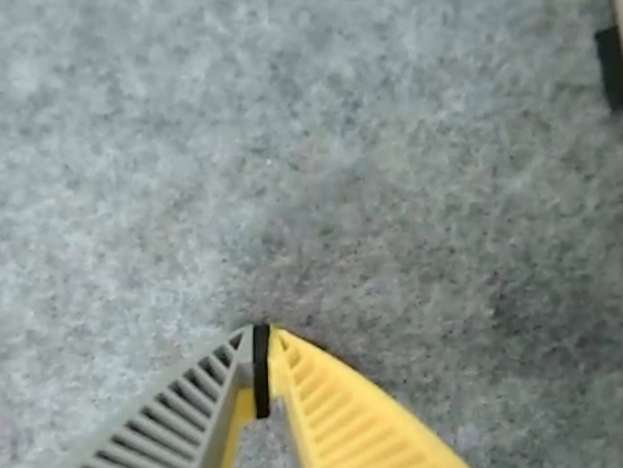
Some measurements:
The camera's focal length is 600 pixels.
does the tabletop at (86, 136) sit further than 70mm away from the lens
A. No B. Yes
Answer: B
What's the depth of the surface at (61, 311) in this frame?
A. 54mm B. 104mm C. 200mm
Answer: B
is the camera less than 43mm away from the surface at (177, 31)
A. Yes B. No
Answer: B
